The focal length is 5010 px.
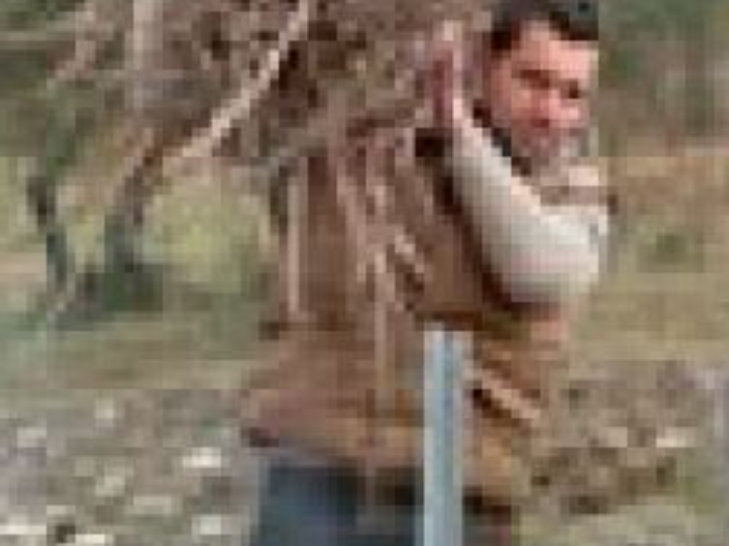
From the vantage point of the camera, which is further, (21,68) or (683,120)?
(683,120)

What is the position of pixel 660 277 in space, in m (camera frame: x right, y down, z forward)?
(1.64, 0.02, 27.67)

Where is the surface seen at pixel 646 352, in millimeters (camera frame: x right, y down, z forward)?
(1262, 358, 22449)

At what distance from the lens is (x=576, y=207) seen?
23.9 feet

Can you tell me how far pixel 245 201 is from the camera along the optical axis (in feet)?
24.4

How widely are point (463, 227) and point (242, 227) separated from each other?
1.52 m

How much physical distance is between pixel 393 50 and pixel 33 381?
19.4 meters

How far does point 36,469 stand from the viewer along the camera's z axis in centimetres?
2149

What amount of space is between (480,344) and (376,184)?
0.34m

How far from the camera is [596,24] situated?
7386 millimetres

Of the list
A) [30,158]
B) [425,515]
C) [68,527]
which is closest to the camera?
[425,515]

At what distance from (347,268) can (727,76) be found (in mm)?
22945

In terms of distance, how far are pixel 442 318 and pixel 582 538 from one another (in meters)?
8.26

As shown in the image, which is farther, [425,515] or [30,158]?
[30,158]

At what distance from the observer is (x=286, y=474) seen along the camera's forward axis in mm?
7332

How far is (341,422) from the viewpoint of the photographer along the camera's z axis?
7.29m

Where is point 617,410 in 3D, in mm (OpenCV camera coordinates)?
(968, 529, 19200)

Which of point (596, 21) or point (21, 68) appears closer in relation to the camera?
point (596, 21)

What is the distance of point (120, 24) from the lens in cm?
717

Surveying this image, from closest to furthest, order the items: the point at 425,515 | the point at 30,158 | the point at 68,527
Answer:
the point at 425,515 < the point at 68,527 < the point at 30,158

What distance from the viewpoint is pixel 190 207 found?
805 cm

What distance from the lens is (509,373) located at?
735cm

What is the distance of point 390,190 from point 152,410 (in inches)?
596
